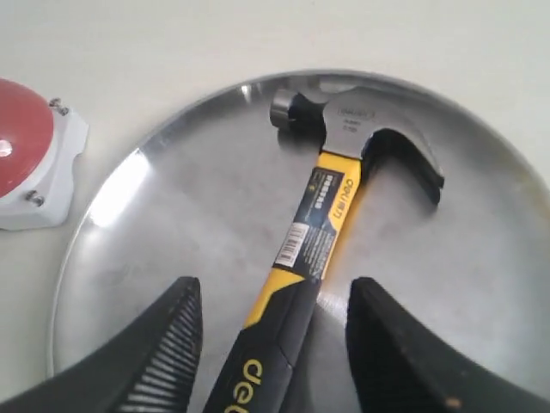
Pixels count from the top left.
1. Which side of the hammer handle at (253,382) is the red button at (26,114) on in the image, left or right?
Left
2. Is the red button at (26,114) sitting left or right of the plate at (199,204) in the photo?
Left
3. On the screen, to get to the plate at (199,204), which vertical direction does the red button at (26,114) need to take?
Down
4. Is the plate at (199,204) down or up from the hammer handle at (253,382) as it appears in the image?
Up
5. Is the gripper's fingertip position past the red button at (26,114) after moving 20 centimetres forward?
Yes
